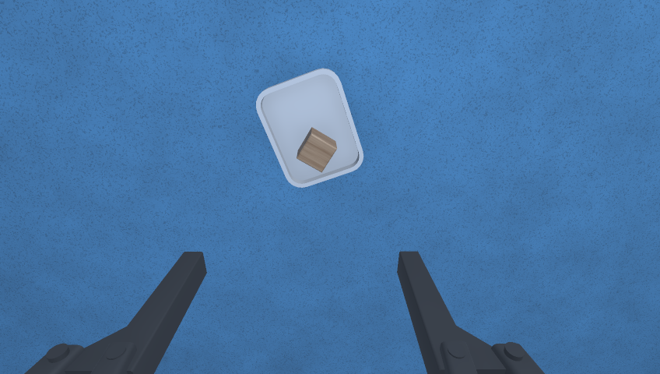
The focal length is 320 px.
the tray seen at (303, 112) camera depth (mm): 272
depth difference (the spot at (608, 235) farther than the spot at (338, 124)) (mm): 62
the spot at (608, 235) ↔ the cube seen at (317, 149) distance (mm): 327
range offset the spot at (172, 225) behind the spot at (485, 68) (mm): 48
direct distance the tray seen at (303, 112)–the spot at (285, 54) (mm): 47
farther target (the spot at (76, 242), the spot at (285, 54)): spot at (76, 242)
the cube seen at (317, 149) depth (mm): 260
